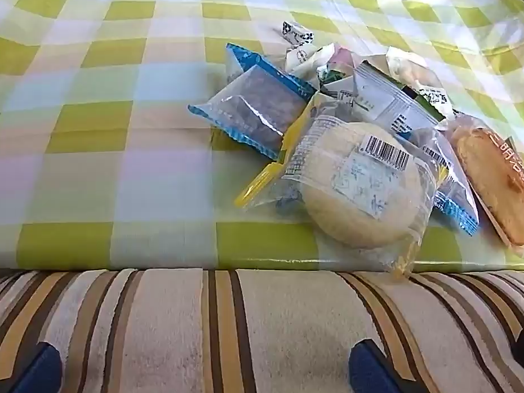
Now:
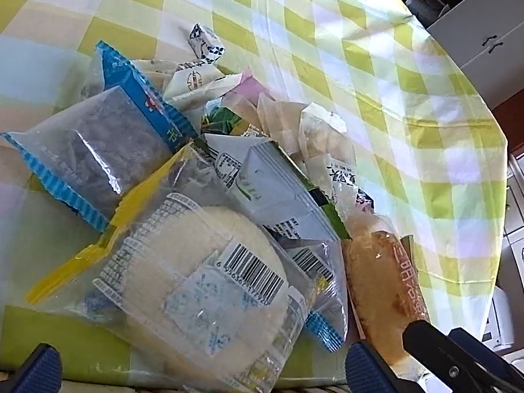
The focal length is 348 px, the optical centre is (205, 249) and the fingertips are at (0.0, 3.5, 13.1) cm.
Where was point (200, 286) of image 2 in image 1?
[354, 166]
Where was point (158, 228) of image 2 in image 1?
[315, 135]
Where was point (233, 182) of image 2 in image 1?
[353, 103]
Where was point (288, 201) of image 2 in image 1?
[391, 102]
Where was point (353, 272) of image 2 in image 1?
[468, 168]
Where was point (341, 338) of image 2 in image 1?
[475, 221]
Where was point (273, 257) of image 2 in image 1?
[397, 143]
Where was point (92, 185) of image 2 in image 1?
[260, 130]
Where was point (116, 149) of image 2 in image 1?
[269, 105]
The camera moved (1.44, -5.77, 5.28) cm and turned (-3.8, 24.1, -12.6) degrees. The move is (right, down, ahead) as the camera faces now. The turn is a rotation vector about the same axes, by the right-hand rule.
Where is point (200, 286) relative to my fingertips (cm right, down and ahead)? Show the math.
Match in image 1: (354, 166)
Lens distortion: significant, but it mostly cancels in the depth
Corrected for the turn = (354, 166) rotated by (3.8, -24.1, 12.6) degrees = (217, 166)
Shift in y = 166 - 286 = -120 px
Pixels from centre = 166 - 249 = -83 px
Depth = (focal length * move down - pixels from centre * move ahead) / shift = (348 * (-5.77) - (-83) * 5.28) / (-120) = (-2007.96 - (-438.24)) / (-120) = -1569.72 / (-120) = 13.1 cm
Right of the camera = (x - centre x) * depth / focal length = (200 - 205) * 13.1 / 348 = -0.2 cm
Down from the camera = (y - centre y) * depth / focal length = (286 - 249) * 13.1 / 348 = 1.4 cm
From the fingertips = (right, down, depth) - fingertips = (-0.2, 1.4, 13.1) - (0.0, 3.5, 13.1) = (-0.2, -2.1, 0.0) cm
Is that point where the fingertips would close? no
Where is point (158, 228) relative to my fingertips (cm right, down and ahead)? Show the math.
Match in image 1: (315, 135)
Lens distortion: too large to triangulate
Depth by eye ~ 12.6 cm
Right of the camera = (x - centre x) * depth / focal length = (158 - 205) * 12.6 / 348 = -1.7 cm
Down from the camera = (y - centre y) * depth / focal length = (228 - 249) * 12.6 / 348 = -0.8 cm
From the fingertips = (right, down, depth) - fingertips = (-1.7, -0.8, 12.6) - (0.0, 3.5, 13.1) = (-1.7, -4.3, -0.5) cm
Is that point where the fingertips would close? no
